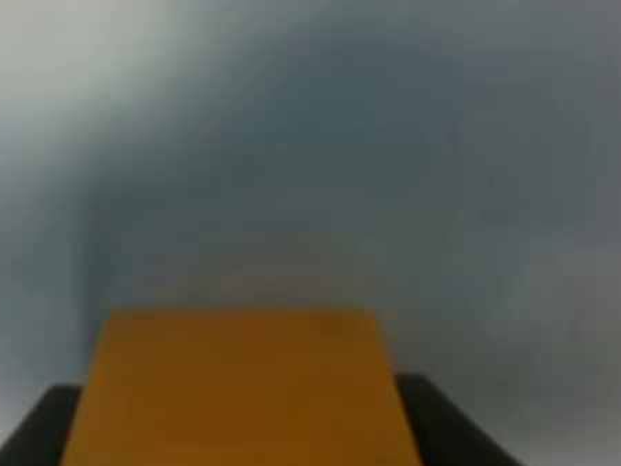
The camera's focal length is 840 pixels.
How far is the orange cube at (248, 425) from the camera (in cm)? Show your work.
True span ≈ 4.0 cm
Edges: (73, 425), (407, 425)
Span in the image = 407 − 73 = 334 px
Depth = focal length × true span ÷ span in the image = 840 × 4.0 ÷ 334 = 10.1 cm
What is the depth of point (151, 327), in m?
0.12
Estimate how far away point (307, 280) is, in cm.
12.1
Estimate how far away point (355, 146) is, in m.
0.12
